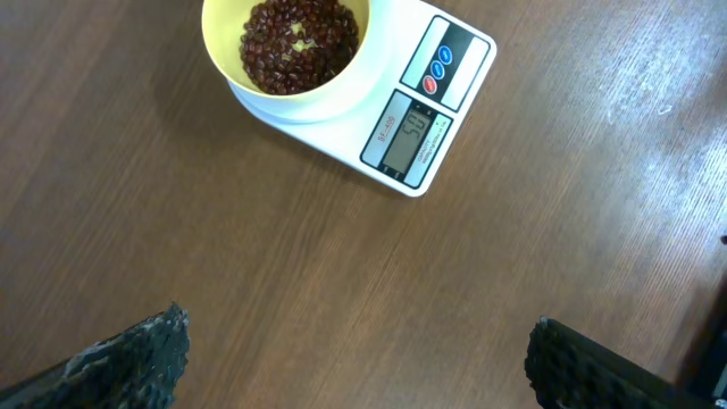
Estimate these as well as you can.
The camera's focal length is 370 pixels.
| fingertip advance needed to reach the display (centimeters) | 23.2 |
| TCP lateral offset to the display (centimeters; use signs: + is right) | +4.0 |
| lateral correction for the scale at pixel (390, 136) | right |
